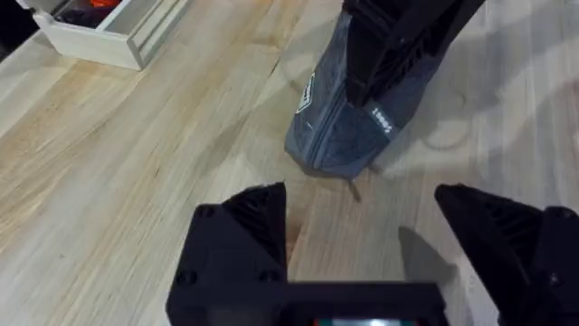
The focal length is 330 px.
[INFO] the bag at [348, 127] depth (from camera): 10.2 inches
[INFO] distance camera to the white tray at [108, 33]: 13.9 inches
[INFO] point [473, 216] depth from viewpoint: 6.0 inches
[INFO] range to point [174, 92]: 14.3 inches
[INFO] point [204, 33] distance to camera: 16.3 inches
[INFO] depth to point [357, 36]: 7.1 inches
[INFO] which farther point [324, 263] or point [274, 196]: point [324, 263]
